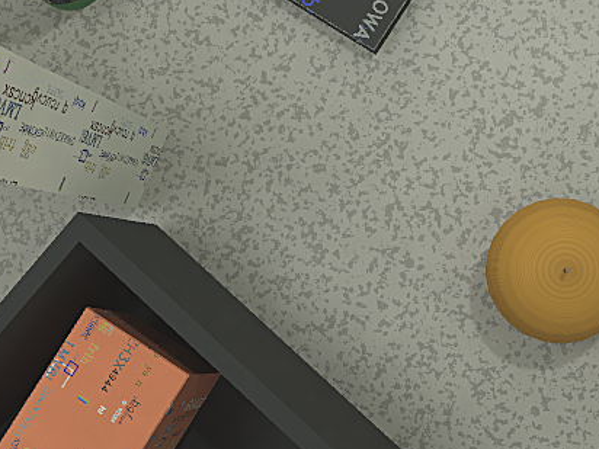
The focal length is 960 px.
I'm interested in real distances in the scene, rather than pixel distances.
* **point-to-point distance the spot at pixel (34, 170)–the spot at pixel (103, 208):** 150 mm
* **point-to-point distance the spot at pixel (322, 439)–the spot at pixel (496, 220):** 182 mm
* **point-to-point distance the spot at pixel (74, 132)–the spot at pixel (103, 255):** 61 mm
